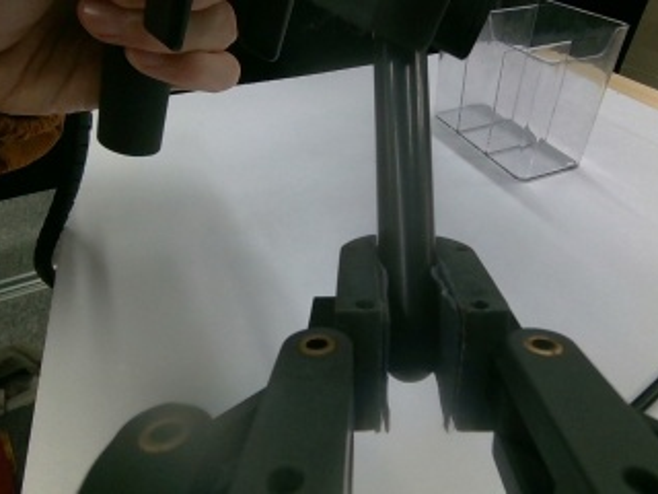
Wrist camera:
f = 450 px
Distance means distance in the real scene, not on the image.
distance point (436, 318) to point (15, 274) ... 154.4 cm
distance point (330, 227) to point (648, 159) ... 25.5 cm
distance point (85, 422) to point (494, 83) ... 31.2 cm
farther from lens, point (449, 21) or point (15, 274) ... point (15, 274)
